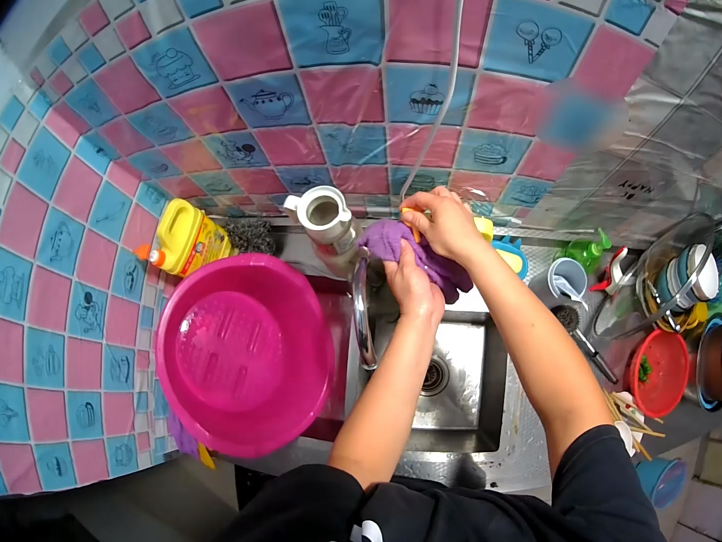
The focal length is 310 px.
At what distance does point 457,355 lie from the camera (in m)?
0.767

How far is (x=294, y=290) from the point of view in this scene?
67.6 cm

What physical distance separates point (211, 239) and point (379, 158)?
0.432 metres

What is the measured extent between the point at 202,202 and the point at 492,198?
61.7cm

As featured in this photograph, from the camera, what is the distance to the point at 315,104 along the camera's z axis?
0.333 metres

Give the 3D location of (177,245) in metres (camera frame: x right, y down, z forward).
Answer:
(-0.374, -0.050, 0.544)

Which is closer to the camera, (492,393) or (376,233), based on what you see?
(376,233)

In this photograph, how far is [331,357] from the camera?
0.699m

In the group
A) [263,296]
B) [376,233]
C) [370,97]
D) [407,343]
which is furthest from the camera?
[263,296]

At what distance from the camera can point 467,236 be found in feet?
1.150

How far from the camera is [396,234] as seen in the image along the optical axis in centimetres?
41.8

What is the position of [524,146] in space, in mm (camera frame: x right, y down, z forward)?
(220, -175, 358)

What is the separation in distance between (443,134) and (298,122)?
19.1 centimetres

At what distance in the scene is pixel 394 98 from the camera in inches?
12.26

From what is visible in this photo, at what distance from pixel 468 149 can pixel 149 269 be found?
705mm

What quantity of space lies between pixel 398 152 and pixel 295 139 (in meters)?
0.151

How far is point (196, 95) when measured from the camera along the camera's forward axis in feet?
1.014

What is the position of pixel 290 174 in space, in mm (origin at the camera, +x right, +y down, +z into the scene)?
(-127, -167, 513)

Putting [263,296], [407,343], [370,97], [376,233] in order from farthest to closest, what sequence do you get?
1. [263,296]
2. [376,233]
3. [407,343]
4. [370,97]

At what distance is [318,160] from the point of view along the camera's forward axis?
0.459 metres

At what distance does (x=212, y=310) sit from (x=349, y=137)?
530mm

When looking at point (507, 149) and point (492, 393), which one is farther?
point (492, 393)

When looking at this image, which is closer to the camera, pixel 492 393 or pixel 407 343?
pixel 407 343
